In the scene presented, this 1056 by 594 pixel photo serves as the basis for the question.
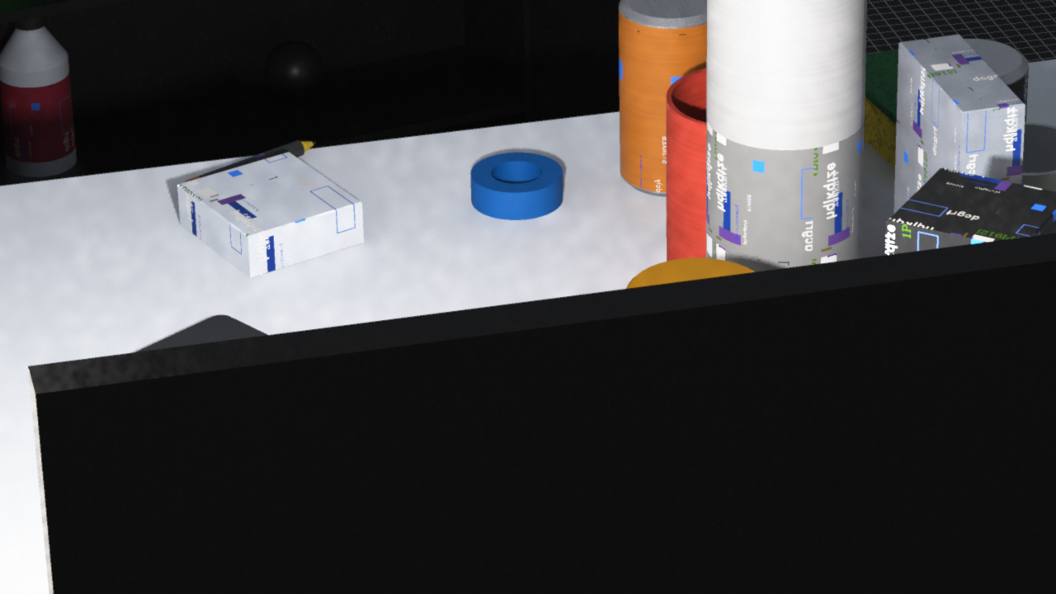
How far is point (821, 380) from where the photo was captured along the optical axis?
1.359 metres

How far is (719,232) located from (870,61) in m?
0.374

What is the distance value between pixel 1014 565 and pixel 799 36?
71.1 centimetres

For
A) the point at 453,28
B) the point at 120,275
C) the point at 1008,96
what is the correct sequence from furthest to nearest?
1. the point at 453,28
2. the point at 120,275
3. the point at 1008,96

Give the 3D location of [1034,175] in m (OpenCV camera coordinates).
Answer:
(0.286, -0.069, 2.181)

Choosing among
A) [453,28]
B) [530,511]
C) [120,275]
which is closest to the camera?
[530,511]

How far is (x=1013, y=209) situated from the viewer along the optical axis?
197.8 centimetres

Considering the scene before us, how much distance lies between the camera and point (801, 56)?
2.089 m

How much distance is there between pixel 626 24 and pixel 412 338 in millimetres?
1076

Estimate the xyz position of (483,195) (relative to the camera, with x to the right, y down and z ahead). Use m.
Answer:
(-0.028, -0.063, 2.393)

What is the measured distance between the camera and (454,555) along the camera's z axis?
4.448ft

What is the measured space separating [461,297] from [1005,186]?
41.9cm

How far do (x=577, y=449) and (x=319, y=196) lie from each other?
3.378 ft

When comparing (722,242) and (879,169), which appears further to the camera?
(879,169)

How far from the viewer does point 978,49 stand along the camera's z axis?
2308mm

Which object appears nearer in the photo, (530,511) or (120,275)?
(530,511)

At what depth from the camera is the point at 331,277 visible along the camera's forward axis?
232.7 cm

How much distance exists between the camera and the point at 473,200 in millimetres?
2407

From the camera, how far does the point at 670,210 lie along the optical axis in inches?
90.51

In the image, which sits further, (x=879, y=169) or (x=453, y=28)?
(x=453, y=28)

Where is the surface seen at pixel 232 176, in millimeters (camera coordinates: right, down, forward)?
(-183, -75, 2388)

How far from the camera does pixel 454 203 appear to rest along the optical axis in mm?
2413

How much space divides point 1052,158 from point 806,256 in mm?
188
